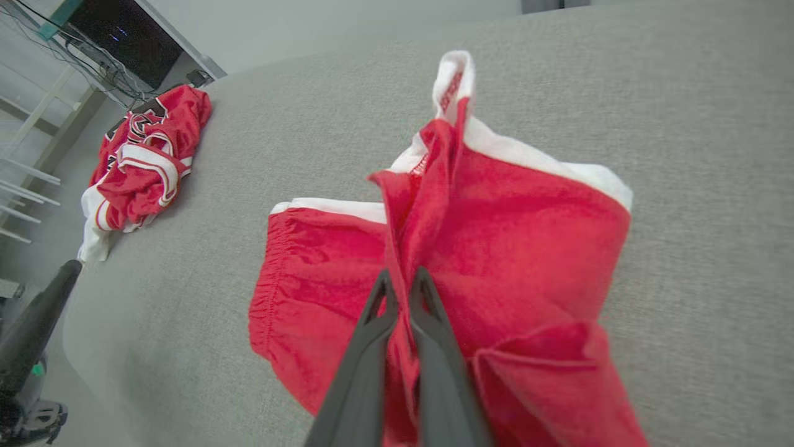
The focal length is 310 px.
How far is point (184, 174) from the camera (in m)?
0.368
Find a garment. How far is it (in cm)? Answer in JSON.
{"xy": [494, 215], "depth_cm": 14.7}
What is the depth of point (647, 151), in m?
0.172
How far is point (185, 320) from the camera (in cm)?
27.4
